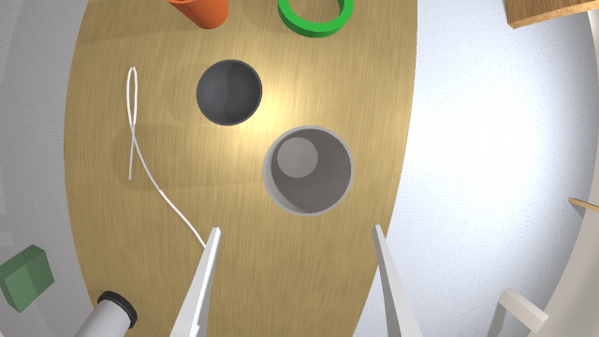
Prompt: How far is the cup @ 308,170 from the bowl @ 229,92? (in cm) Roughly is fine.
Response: 15 centimetres.

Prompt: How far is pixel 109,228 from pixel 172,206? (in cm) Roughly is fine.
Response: 14 centimetres.

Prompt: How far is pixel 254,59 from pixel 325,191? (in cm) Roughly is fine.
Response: 19 centimetres.

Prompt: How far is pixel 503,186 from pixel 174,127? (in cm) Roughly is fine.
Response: 183 centimetres.

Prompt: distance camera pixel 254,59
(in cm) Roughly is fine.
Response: 29 centimetres.

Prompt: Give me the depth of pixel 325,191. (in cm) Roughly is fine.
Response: 26 centimetres.

